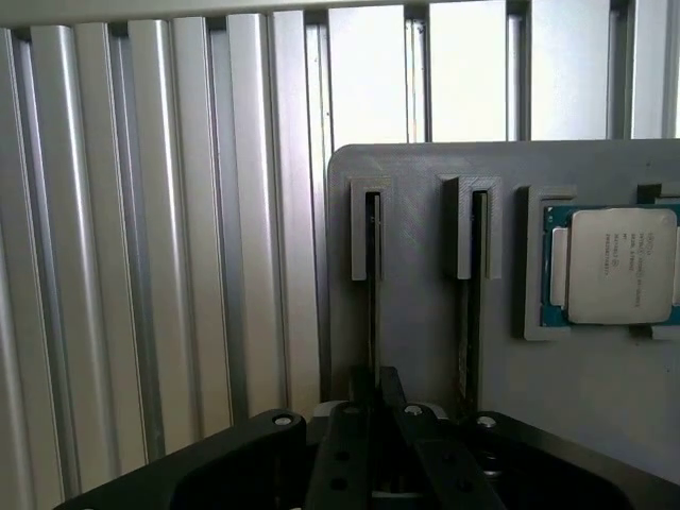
Looking at this photo, is the spot at pixel 154,141 or the ram @ 375,279 farther from where the picture was taken? Reply in plain English. the spot at pixel 154,141
Looking at this photo, is the spot at pixel 117,379 or the processor chip @ 621,267 farther from where the picture was taken? Reply in plain English. the spot at pixel 117,379
Looking at this photo, is the spot at pixel 124,230 or the spot at pixel 602,223 farther from where the picture was taken? Reply in plain English. the spot at pixel 124,230
What's the as-the-crow-flies distance from the grey printed holder @ 424,170 to the processor chip @ 621,267? No need to be exact. Reply in plain English. 0.08 m or so.
Depth reading at the grey printed holder @ 424,170? No need to be exact. Reply in plain English. The camera is 0.16 m from the grey printed holder @ 424,170.
